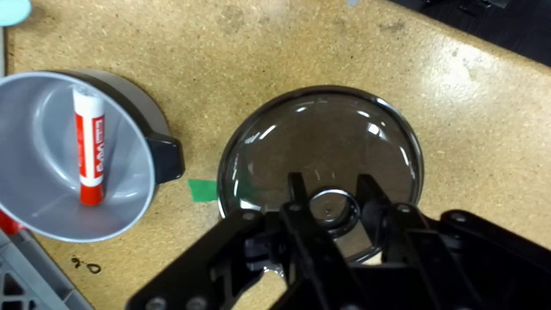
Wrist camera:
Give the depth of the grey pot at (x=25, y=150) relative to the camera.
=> 25.7 cm
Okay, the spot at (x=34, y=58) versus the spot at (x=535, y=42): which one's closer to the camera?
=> the spot at (x=34, y=58)
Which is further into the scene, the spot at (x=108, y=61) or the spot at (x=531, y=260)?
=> the spot at (x=108, y=61)
